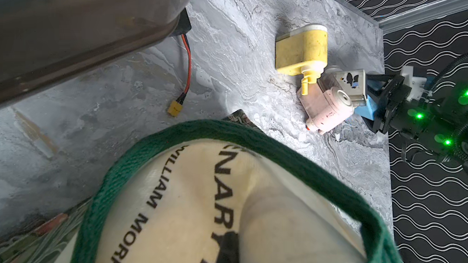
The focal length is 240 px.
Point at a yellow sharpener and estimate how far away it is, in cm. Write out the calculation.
Position in the image: (302, 45)
Opposite edges: (275, 59), (327, 59)
Size in the image = 327 - 275 = 52 px
Physical size ≈ 8.7 cm
Distance from the camera = focal length * physical size / size in the image = 240 * 8.7 / 52 = 40.2 cm
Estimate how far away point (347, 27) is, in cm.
60.9
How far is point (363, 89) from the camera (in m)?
0.40
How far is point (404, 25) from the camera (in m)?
0.74
